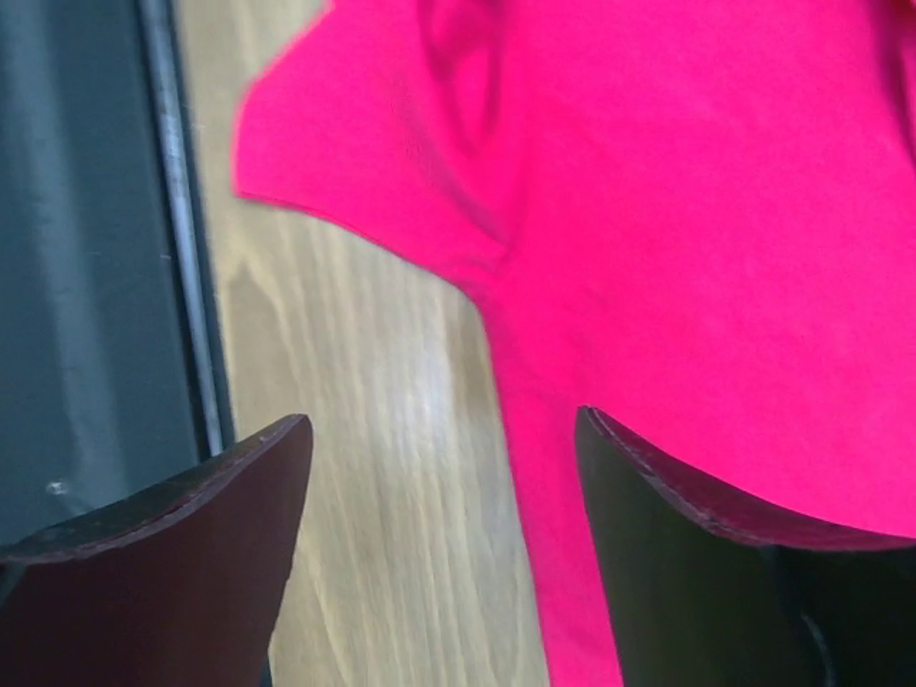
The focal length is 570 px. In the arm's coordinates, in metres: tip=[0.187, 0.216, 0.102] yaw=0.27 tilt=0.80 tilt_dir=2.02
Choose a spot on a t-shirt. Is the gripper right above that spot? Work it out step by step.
T-shirt: pixel (663, 189)
Where the gripper would land: (484, 378)
Error right in the picture ≈ 0.066 m
Error up in the picture ≈ 0.069 m
Picture right, in the arm's axes = (cos(yaw), sin(yaw)) = (cos(0.27), sin(0.27)) = (0.964, 0.267)
Picture up, in the arm's axes = (-sin(yaw), cos(yaw)) = (-0.267, 0.964)
Move = error right × picture right + error up × picture up = 0.066 × (0.964, 0.267) + 0.069 × (-0.267, 0.964) = (0.045, 0.084) m
New position = tip + move = (0.187, 0.216) + (0.045, 0.084) = (0.232, 0.300) m
Length of the move = √(0.045² + 0.084²) = 0.095 m
Lined up (within 0.02 m)? 0.095 ≥ 0.02, so no
